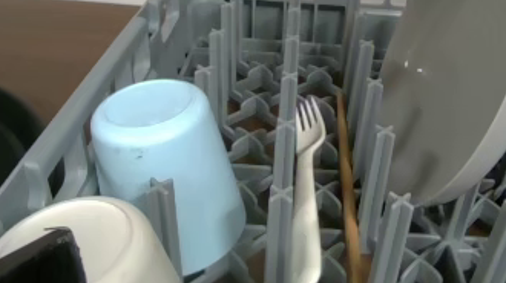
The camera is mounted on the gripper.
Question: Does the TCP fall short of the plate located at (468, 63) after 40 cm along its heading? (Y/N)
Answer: N.

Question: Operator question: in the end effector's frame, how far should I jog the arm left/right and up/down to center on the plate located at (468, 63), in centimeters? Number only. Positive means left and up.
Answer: (-9.4, -5.3)

